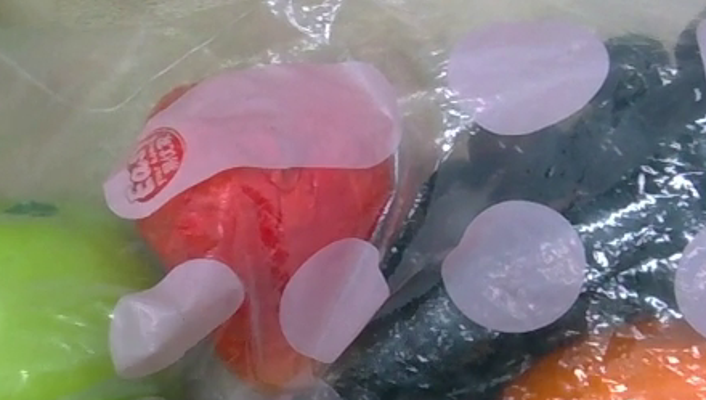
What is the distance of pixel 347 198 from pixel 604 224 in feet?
0.143

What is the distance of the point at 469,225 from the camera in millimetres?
129

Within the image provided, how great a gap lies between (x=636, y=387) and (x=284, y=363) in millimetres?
61

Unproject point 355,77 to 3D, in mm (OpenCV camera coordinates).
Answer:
(0, -23, 137)

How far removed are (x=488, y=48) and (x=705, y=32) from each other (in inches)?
1.36

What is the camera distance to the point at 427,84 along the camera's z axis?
0.133 metres

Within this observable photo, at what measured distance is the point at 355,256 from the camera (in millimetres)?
131

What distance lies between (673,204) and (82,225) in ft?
0.354

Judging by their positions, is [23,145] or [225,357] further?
[23,145]

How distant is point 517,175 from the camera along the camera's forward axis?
0.128 meters

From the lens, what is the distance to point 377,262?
132 millimetres

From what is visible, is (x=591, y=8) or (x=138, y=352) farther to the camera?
(x=591, y=8)

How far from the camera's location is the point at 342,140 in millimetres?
130

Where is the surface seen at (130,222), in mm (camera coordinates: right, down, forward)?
(-44, 4, 132)

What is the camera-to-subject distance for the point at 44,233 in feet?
0.431

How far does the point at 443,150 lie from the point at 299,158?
0.026 m

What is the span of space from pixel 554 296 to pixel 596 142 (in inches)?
1.07

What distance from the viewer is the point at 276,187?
0.125 meters

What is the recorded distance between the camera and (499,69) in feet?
0.425

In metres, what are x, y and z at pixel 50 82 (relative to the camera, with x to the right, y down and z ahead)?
(-0.082, -0.032, 0.181)

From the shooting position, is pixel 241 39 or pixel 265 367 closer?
pixel 265 367
